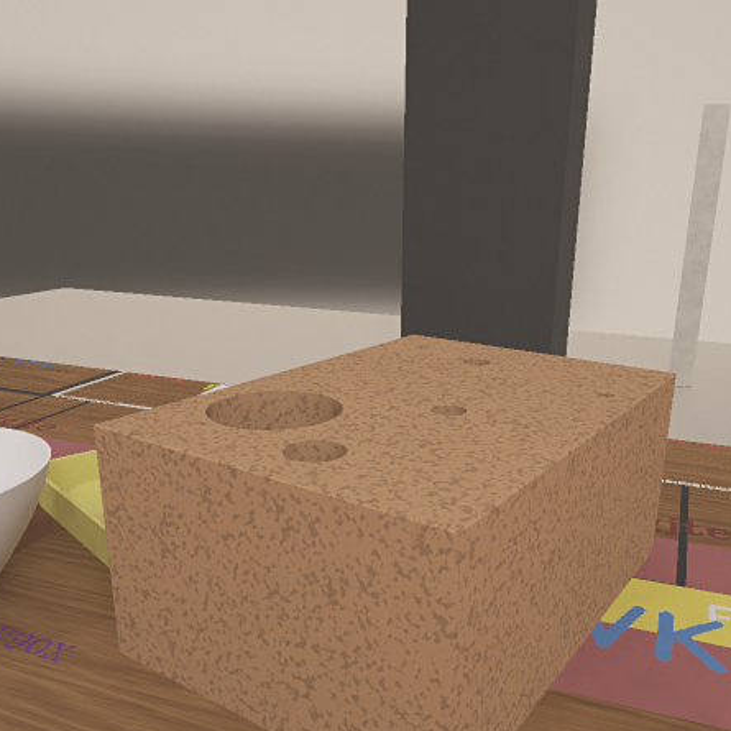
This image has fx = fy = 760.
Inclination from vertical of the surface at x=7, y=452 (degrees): 21
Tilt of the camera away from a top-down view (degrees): 76
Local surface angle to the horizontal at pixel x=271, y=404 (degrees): 90
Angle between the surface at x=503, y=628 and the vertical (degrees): 0
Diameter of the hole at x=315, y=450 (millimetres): 17
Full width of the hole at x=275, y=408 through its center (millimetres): 43
